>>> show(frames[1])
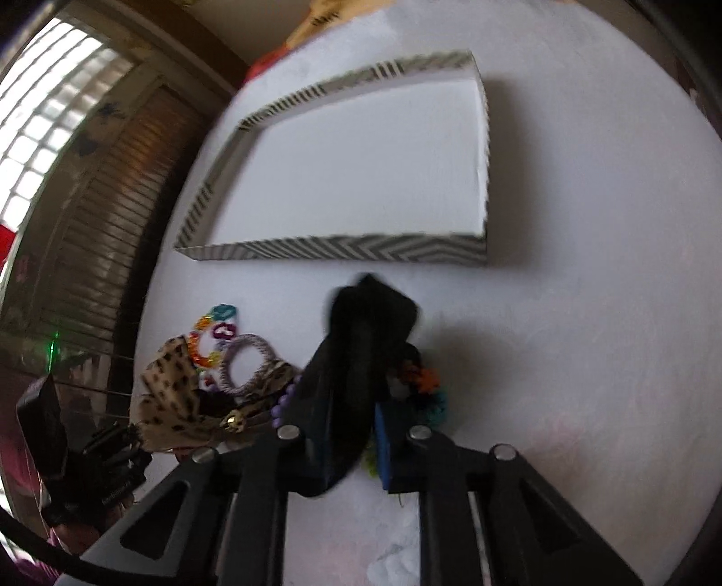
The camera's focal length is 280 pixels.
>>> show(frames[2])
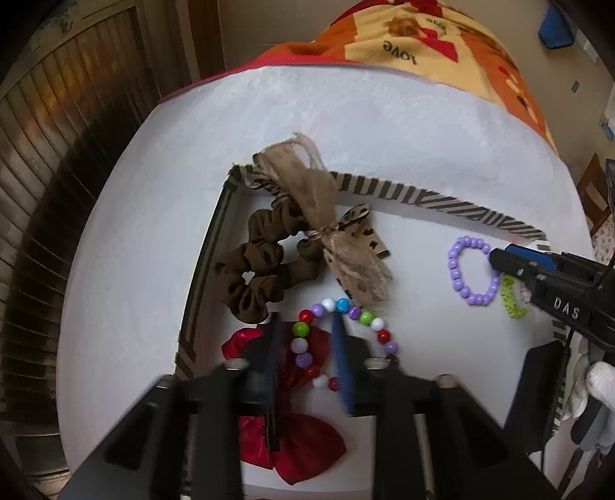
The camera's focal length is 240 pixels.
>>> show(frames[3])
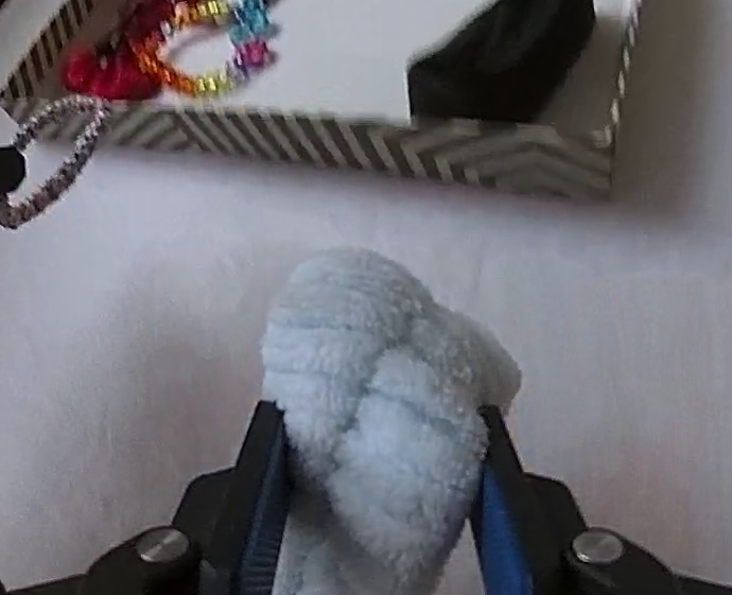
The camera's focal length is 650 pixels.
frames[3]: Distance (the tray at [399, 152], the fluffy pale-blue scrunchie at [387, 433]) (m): 0.146
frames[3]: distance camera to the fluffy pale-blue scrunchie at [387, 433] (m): 0.110
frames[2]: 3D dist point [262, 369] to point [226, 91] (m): 0.270
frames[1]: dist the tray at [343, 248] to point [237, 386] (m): 0.134
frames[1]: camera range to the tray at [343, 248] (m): 0.160
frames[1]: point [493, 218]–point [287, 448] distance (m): 0.159
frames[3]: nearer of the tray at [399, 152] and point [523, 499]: point [523, 499]
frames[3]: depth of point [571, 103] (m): 0.242
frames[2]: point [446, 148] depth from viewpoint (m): 0.203
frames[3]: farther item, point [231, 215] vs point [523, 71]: point [231, 215]
